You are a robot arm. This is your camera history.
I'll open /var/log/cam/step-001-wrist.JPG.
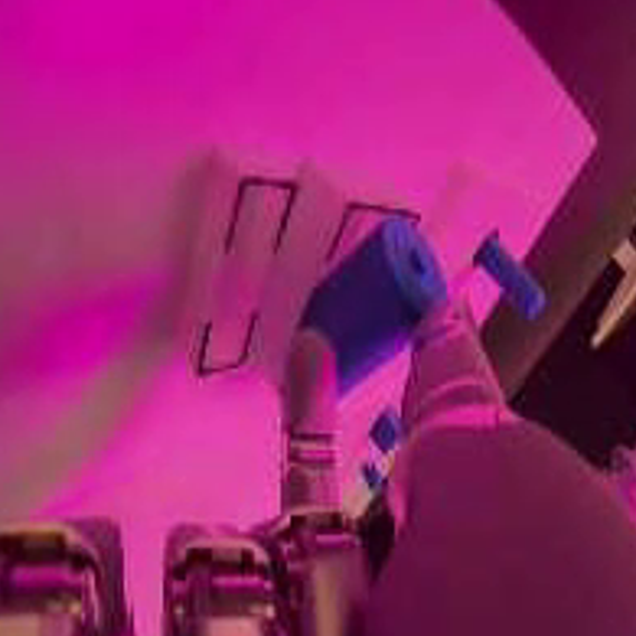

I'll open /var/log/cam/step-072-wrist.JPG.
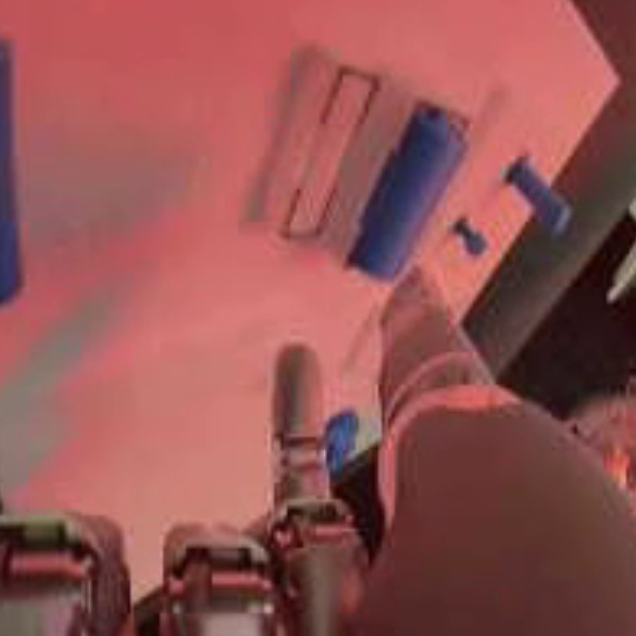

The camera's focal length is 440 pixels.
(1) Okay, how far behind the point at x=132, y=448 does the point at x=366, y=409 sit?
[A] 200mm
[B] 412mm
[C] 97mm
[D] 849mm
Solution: [A] 200mm
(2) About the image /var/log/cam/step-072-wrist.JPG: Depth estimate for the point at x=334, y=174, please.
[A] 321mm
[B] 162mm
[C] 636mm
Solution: [B] 162mm
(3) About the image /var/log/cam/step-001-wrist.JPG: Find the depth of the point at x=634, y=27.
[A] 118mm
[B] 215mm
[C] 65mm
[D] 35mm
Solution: [B] 215mm
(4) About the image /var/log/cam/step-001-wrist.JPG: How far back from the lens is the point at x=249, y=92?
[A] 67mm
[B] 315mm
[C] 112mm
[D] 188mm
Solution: [C] 112mm
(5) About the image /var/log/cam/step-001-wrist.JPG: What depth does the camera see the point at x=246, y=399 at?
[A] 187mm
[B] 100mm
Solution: [A] 187mm
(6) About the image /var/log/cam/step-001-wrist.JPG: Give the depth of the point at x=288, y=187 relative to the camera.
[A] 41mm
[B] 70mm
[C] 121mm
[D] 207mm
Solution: [C] 121mm
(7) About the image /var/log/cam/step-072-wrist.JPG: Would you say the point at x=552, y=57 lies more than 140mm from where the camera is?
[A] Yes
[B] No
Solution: [A] Yes
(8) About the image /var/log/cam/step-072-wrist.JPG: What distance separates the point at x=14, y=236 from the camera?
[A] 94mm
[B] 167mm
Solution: [A] 94mm
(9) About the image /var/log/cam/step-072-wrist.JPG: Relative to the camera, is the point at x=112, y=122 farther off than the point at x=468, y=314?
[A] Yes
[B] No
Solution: [B] No
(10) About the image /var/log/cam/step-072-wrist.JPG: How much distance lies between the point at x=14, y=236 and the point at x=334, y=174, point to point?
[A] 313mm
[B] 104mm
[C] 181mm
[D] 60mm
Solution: [B] 104mm
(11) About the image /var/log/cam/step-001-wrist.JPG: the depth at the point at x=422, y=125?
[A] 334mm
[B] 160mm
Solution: [B] 160mm
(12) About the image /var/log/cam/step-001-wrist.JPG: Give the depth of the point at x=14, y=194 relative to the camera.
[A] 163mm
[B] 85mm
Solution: [B] 85mm
